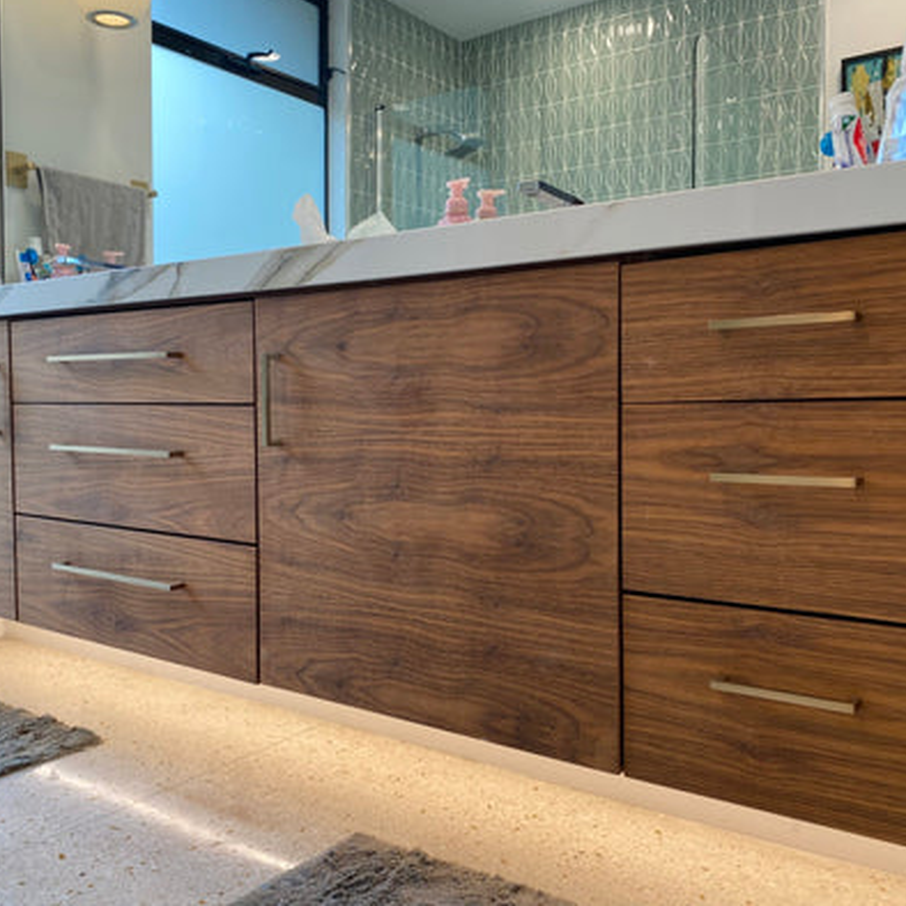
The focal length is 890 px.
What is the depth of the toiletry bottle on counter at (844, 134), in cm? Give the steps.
Edge pixels: (836, 94), (848, 168)
Physical size ~ 9.6 cm
Size in the image = sqrt((848 - 836)**2 + (168 - 94)**2) = 75 px
Depth = focal length * physical size / size in the image = 890 * 9.6 / 75 = 113.9 cm
